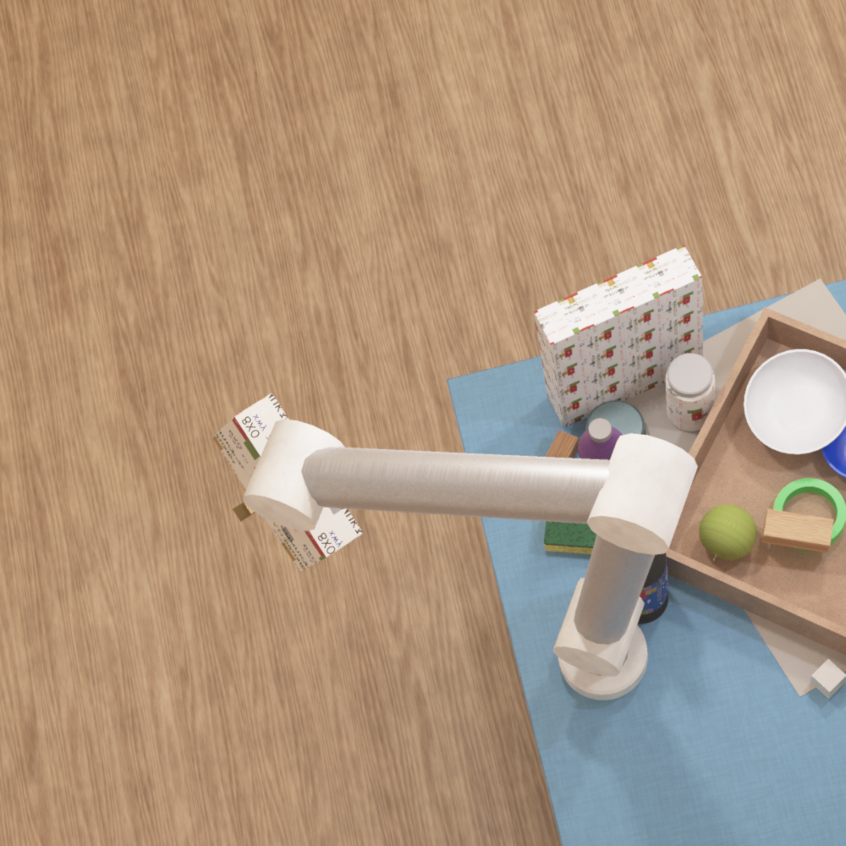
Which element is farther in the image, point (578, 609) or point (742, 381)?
point (742, 381)

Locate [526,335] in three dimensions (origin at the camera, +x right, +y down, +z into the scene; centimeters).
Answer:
(18.9, -15.9, 402.6)

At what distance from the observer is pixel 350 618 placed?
384.9 centimetres

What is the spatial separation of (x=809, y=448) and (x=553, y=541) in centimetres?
37.8

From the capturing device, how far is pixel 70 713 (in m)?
3.841

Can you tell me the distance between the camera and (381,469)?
253.2cm

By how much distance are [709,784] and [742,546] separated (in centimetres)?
32.6

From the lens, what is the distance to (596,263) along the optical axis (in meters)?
4.067

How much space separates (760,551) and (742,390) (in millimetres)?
247

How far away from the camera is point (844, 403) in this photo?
10.118 ft

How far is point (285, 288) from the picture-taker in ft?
13.528

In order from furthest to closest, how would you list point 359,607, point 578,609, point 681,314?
point 359,607 → point 681,314 → point 578,609

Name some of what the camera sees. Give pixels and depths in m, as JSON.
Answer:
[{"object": "bowl", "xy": [797, 402], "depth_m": 3.121}, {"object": "jar", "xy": [689, 391], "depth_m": 3.053}]

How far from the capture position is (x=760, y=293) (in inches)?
157.61

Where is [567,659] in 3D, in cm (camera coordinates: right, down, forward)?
(19.1, 31.4, 293.5)

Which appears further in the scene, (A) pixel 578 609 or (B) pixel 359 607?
(B) pixel 359 607

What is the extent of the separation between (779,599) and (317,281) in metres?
1.421

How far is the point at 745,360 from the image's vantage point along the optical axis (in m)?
3.124
